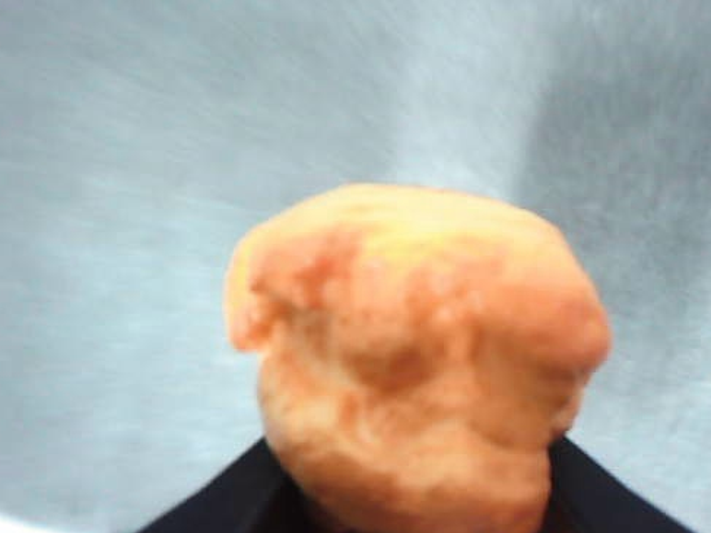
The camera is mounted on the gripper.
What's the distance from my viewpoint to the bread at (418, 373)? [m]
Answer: About 0.075 m
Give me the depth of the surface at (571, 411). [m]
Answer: About 0.081 m
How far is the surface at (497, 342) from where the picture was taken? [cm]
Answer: About 7.5 cm
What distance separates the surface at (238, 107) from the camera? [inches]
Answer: About 9.2 in
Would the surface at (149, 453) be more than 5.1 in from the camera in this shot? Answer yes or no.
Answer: Yes
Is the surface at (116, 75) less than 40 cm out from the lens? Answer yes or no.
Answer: Yes
